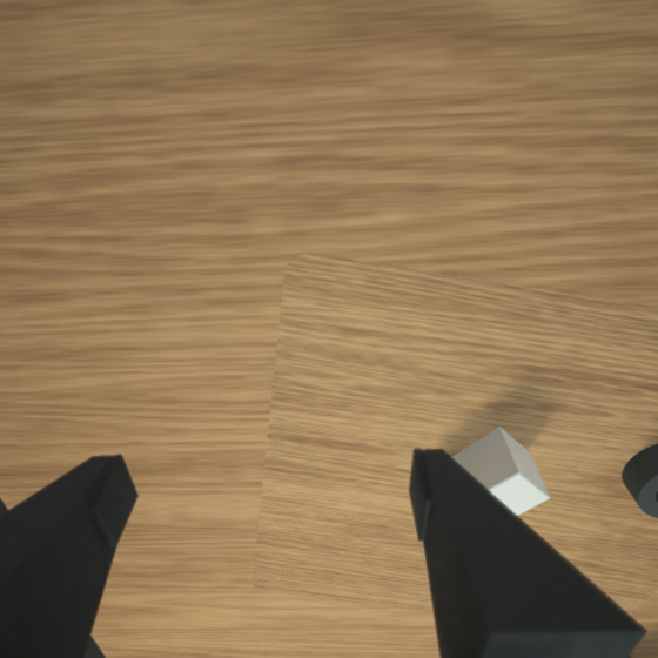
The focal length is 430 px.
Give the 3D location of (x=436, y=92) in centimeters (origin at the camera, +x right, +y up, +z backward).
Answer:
(4.6, 10.0, -18.1)

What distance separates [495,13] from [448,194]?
0.07 meters

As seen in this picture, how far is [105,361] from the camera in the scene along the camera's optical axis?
0.854 feet

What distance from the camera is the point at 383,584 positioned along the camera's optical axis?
1.213 feet

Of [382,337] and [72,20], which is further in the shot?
[382,337]

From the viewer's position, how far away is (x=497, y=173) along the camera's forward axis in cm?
19.7

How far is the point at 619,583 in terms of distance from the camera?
1.165 ft

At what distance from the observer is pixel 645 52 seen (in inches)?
6.75

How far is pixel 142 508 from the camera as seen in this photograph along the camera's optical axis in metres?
0.33

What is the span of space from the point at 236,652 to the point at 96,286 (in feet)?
1.37

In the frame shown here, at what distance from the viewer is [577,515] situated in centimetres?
31.4

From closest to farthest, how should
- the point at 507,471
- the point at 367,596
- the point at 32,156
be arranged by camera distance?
the point at 32,156
the point at 507,471
the point at 367,596

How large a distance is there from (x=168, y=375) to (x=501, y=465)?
8.18 inches

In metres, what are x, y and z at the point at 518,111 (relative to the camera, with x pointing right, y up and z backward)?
(0.082, 0.094, -0.184)

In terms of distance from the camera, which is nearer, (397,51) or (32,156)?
(397,51)

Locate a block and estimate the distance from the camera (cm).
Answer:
[504,470], 24.9 cm

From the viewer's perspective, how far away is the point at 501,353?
246mm

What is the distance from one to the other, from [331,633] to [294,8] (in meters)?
0.49
